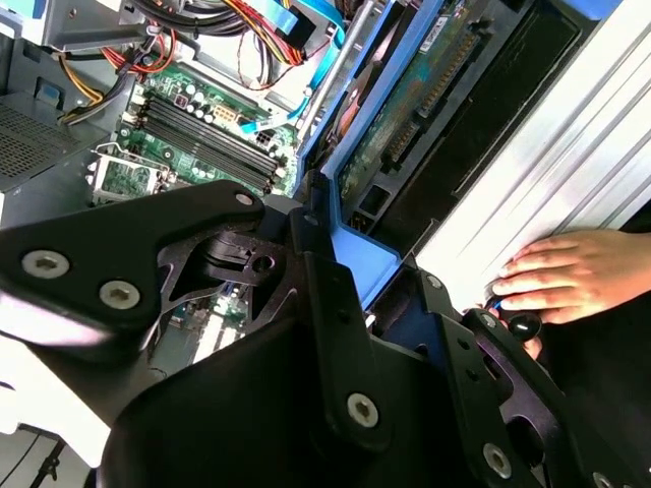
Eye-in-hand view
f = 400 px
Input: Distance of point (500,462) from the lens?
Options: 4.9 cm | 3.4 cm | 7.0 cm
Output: 7.0 cm
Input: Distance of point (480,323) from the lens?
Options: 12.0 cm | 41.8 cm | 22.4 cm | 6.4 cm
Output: 12.0 cm
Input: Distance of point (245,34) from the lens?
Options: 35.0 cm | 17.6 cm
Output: 35.0 cm
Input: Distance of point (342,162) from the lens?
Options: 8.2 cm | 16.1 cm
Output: 16.1 cm
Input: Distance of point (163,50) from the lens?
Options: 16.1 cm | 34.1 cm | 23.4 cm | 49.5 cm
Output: 34.1 cm
